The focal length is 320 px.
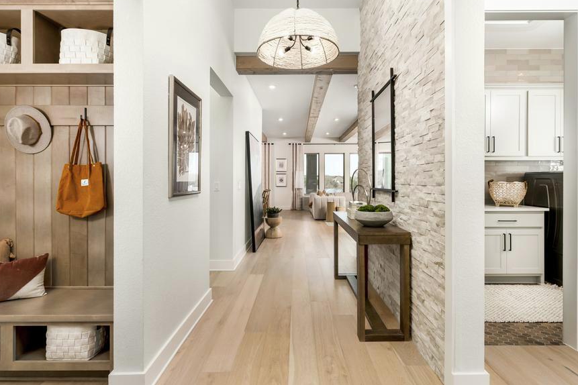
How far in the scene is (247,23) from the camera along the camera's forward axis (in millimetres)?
3860

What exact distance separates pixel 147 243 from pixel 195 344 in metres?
0.92

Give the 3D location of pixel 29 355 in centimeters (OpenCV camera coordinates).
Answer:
(-144, 90, 174)

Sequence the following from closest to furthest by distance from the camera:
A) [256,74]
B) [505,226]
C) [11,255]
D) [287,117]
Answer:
[11,255] < [505,226] < [256,74] < [287,117]

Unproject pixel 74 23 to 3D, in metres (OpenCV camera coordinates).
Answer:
(-1.34, -1.06, 1.91)

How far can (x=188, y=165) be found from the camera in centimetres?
229

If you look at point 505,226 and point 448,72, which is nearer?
point 448,72

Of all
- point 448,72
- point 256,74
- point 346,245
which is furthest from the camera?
point 346,245

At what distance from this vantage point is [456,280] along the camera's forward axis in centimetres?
164

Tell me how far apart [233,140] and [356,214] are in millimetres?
2272

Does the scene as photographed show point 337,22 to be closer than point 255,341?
No

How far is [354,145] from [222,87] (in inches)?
338

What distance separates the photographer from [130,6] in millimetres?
1567

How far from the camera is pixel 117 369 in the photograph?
5.33ft

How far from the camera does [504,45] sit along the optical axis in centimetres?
393

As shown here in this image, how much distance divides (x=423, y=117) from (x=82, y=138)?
7.16ft

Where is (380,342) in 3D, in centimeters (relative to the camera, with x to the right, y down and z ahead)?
(63, 103, 225)

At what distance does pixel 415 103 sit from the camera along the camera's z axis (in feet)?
7.05

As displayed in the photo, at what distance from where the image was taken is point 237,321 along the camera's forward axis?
255cm

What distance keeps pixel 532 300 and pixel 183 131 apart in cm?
352

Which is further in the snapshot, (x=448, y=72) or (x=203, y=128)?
(x=203, y=128)

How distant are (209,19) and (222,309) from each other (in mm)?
2583

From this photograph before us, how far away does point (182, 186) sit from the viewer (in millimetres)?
2173
